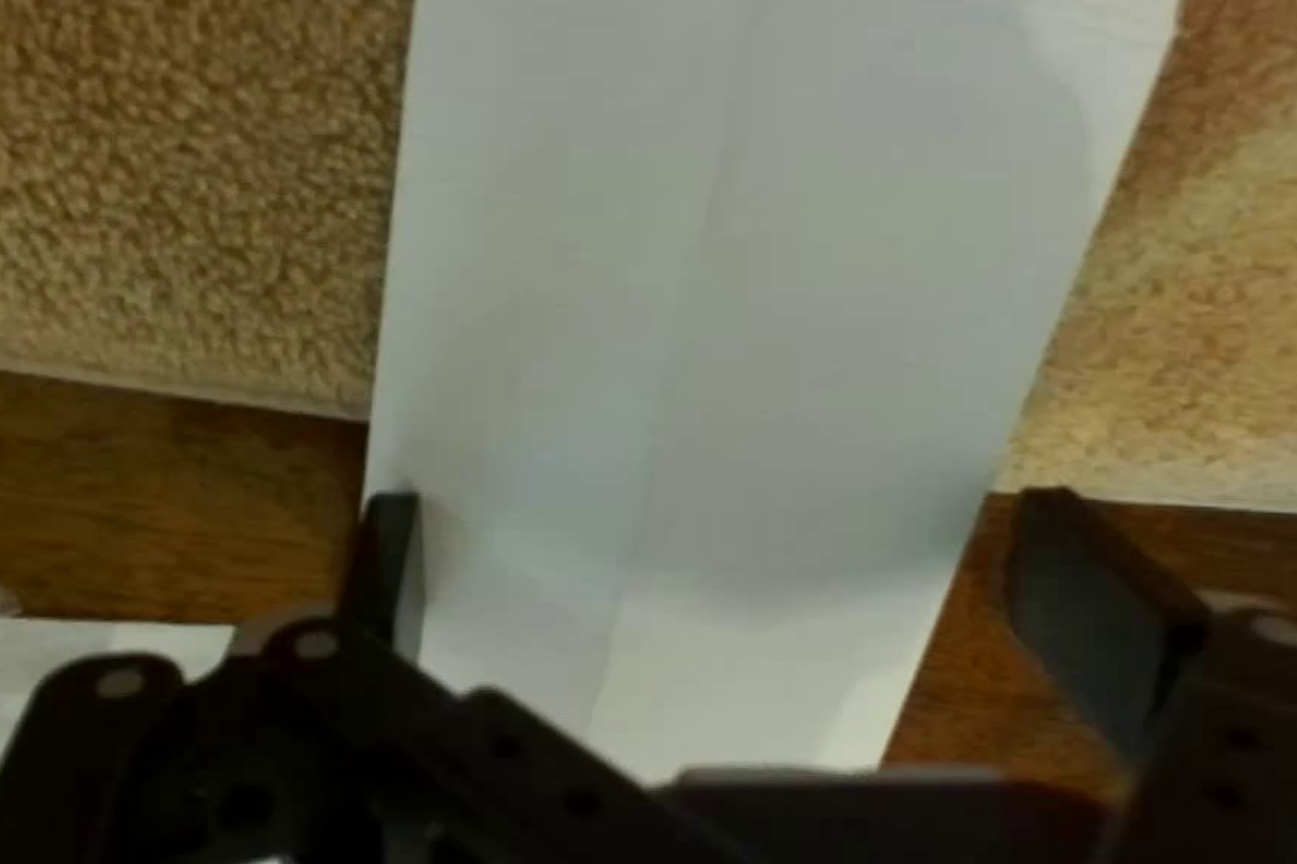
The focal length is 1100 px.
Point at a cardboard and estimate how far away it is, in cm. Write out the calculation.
Position in the image: (731, 253)
Endpoints: (390, 250), (1054, 319)
Apparent size = √((1054 − 390)² + (319 − 250)²) = 668 px
Physical size ≈ 9.9 cm
Distance from the camera = focal length × physical size ÷ apparent size = 1100 × 9.9 ÷ 668 = 16.3 cm
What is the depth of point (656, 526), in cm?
17.3
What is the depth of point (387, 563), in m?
0.135
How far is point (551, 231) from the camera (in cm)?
15.3
